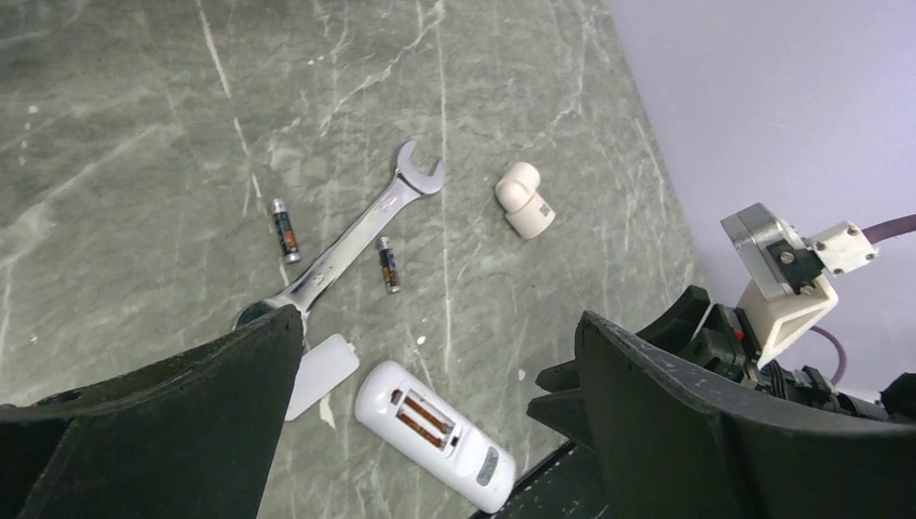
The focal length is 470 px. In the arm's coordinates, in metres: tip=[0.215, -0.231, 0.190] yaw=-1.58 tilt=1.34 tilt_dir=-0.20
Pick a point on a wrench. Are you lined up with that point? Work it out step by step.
Wrench: pixel (415, 184)
Spot straight below the gripper: (260, 377)
Offset right in the image ≈ 0.091 m
Offset up in the image ≈ 0.160 m
Image right, in the arm's axes = (cos(yaw), sin(yaw)) = (cos(-1.58), sin(-1.58)) = (-0.009, -1.000)
Image up, in the arm's axes = (-sin(yaw), cos(yaw)) = (1.000, -0.009)
Move = offset right × image right + offset up × image up = 0.091 × (-0.009, -1.000) + 0.160 × (1.000, -0.009) = (0.159, -0.092) m
Target = tip + move = (0.215, -0.231) + (0.159, -0.092) = (0.374, -0.323) m
Length of the move = √(0.159² + (-0.092)²) = 0.184 m
Lined up (within 0.02 m)? 0.184 ≥ 0.02, so no
